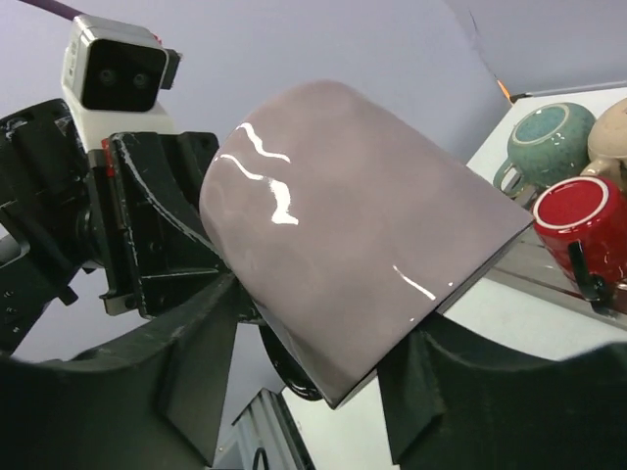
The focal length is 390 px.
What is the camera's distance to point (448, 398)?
0.068m

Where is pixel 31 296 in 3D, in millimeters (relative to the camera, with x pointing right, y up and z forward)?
(-181, -40, 242)

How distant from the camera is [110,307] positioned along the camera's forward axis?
19.4 cm

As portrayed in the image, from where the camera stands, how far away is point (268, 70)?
590 mm

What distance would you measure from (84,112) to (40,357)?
542mm

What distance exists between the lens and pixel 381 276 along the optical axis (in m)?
0.097

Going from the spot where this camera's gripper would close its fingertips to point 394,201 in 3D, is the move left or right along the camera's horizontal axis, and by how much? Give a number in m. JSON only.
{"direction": "right", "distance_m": 0.024}

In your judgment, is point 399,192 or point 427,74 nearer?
point 399,192

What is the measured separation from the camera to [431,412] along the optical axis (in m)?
0.076

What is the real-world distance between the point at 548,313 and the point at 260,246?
1.386 feet

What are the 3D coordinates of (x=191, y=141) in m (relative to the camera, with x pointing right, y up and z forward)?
(-0.069, 0.052, 0.214)

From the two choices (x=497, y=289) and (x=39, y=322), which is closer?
(x=497, y=289)

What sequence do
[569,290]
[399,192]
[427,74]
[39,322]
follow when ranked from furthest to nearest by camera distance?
[427,74], [39,322], [569,290], [399,192]

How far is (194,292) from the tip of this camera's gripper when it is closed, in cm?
6.7

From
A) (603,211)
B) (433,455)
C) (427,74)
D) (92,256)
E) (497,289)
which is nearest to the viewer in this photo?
(433,455)

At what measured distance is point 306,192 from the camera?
0.356 ft

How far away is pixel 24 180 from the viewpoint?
0.225 meters

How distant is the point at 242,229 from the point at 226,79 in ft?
1.706

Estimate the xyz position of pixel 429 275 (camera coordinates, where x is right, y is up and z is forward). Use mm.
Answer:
(28, -10, 94)

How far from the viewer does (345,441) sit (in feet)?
1.686

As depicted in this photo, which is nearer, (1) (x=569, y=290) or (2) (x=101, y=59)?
(2) (x=101, y=59)

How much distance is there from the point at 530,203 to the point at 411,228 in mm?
516

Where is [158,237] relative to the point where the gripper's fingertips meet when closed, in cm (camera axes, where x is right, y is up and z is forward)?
(-7.6, 1.7, 4.3)

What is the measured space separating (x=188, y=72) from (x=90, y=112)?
1.288ft

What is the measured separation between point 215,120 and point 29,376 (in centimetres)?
58.4

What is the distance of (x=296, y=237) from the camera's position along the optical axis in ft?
0.354

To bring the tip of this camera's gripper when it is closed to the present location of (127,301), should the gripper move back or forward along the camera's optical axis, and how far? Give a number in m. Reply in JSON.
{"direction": "forward", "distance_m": 0.047}
